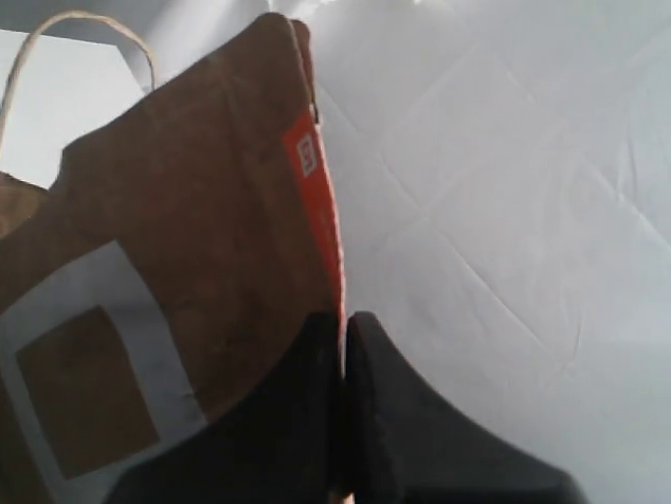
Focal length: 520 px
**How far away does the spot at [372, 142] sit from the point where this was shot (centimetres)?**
Seen from the camera, the spot at [372, 142] lies at a depth of 91.9 cm.

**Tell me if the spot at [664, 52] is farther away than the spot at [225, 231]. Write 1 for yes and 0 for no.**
1

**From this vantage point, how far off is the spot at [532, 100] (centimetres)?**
The z-distance from the camera to the spot at [532, 100] is 75.7 cm.

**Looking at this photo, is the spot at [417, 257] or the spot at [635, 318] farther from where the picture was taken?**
Of the spot at [417, 257] and the spot at [635, 318], the one farther from the camera is the spot at [417, 257].

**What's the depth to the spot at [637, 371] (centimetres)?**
The distance from the camera to the spot at [637, 371] is 79.2 cm.

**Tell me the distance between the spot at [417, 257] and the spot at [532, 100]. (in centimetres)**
The 3D distance between the spot at [417, 257] and the spot at [532, 100] comes to 32.3 cm.

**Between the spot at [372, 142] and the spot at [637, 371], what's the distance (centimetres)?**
Going straight from the spot at [372, 142] to the spot at [637, 371] covers 54.9 cm.

